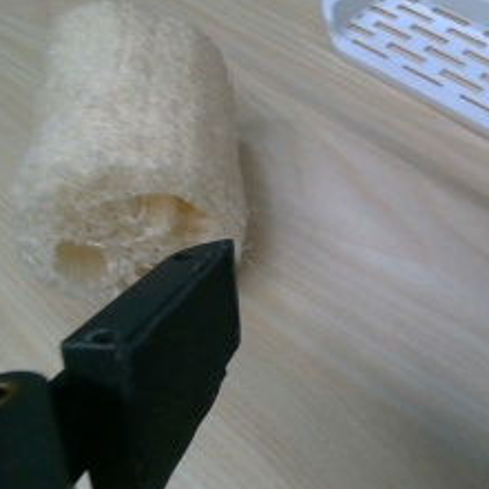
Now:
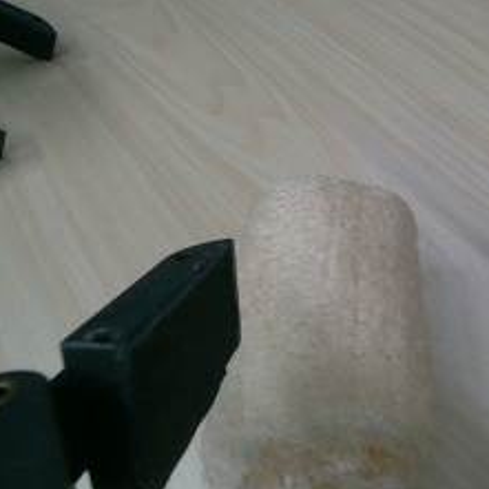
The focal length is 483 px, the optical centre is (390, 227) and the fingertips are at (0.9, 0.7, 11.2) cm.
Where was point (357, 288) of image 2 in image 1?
[149, 81]
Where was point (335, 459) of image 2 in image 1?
[142, 221]
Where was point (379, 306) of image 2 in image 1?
[171, 94]
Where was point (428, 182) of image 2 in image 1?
[257, 57]
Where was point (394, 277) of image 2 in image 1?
[190, 80]
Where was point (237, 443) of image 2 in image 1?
[37, 203]
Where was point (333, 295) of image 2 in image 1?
[124, 84]
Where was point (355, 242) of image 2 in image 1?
[148, 51]
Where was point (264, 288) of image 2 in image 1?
[62, 94]
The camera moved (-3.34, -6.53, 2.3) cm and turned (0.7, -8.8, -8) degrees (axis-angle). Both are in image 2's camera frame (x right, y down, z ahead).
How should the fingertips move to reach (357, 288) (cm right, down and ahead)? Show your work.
In image 1: (149, 81)
Lens distortion: small
Corrected for the turn = (149, 81) rotated by (-0.7, 8.8, 8) degrees = (256, 70)
Parallax in y = 70 − 288 = -218 px
Pixels from centre = 70 − 227 = -157 px
Depth = (focal length × move down − pixels from centre × move ahead) ÷ parallax = (483 × (-6.53) − (-157) × 2.3) ÷ (-218) = (-3153.99 − (-361.1)) ÷ (-218) = -2792.89 ÷ (-218) = 12.8 cm
Right of the camera = (x − centre x) × depth ÷ focal length = (357 − 390) × 12.8 ÷ 483 = -0.9 cm
Down from the camera = (y − centre y) × depth ÷ focal length = (288 − 227) × 12.8 ÷ 483 = 1.6 cm
Offset = (right, down, depth) − fingertips = (-0.9, 1.6, 12.8) − (0.9, 0.7, 11.2) = (-1.8, 0.9, 1.6) cm
If I closed now, would that point be between the fingertips? maybe
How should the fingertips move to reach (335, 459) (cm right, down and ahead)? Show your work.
In image 1: (142, 221)
Lens distortion: small
Corrected for the turn = (142, 221) rotated by (-0.7, 8.8, 8) degrees = (232, 200)
Parallax in y = 200 − 459 = -259 px
Pixels from centre = 200 − 227 = -27 px
Depth = (focal length × move down − pixels from centre × move ahead) ÷ parallax = (483 × (-6.53) − (-27) × 2.3) ÷ (-259) = (-3153.99 − (-62.1)) ÷ (-259) = -3091.89 ÷ (-259) = 11.9 cm
Right of the camera = (x − centre x) × depth ÷ focal length = (335 − 390) × 11.9 ÷ 483 = -1.4 cm
Down from the camera = (y − centre y) × depth ÷ focal length = (459 − 227) × 11.9 ÷ 483 = 5.7 cm
Offset = (right, down, depth) − fingertips = (-1.4, 5.7, 11.9) − (0.9, 0.7, 11.2) = (-2.3, 5.0, 0.7) cm
If I closed now, would that point be between the fingertips? no
